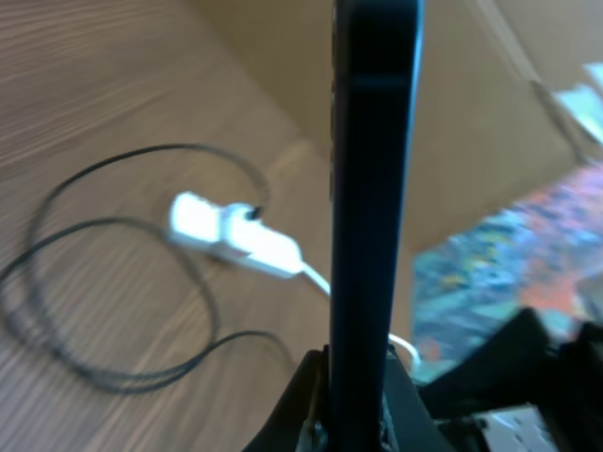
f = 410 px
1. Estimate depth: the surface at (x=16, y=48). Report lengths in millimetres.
491
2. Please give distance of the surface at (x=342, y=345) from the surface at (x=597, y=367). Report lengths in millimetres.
140
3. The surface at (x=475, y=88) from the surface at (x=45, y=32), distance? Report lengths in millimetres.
721
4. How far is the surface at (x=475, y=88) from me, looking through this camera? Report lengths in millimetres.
798
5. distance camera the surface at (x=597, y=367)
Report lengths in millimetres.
146
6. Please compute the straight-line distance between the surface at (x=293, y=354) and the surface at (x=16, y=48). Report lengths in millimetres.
494
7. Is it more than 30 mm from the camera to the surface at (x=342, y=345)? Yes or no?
yes
